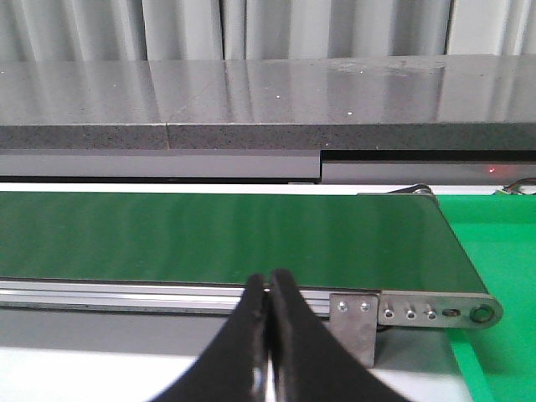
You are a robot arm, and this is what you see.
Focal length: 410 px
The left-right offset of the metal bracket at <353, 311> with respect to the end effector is 6 cm right.
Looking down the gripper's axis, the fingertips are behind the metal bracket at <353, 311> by 15 cm.
